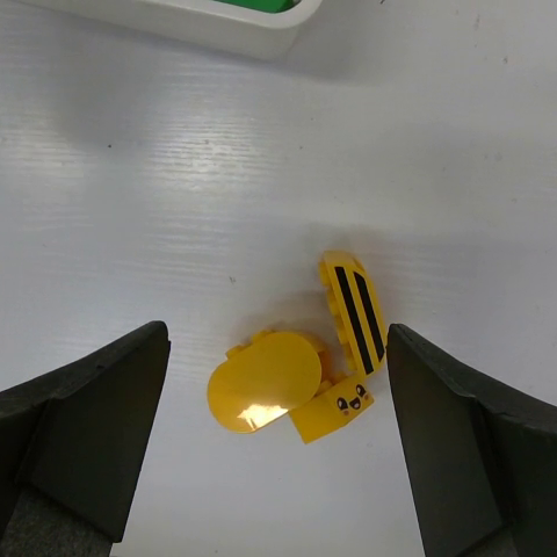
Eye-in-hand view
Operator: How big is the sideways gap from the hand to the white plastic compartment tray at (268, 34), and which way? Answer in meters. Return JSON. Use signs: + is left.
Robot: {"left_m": 0.003}
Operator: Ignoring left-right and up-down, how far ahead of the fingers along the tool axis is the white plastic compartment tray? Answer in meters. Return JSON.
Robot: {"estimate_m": 0.080}
